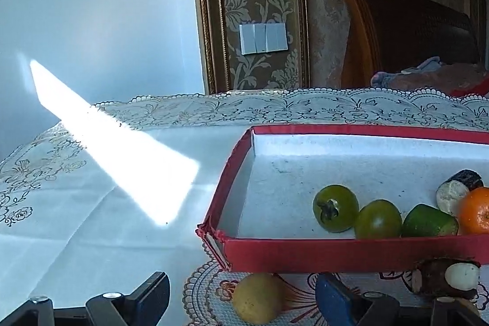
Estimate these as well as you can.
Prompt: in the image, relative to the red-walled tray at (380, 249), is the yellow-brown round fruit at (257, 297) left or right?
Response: left

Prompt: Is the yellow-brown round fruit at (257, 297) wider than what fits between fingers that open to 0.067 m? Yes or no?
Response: No

